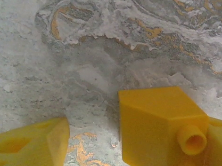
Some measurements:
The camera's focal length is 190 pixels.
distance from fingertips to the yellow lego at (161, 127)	3 cm
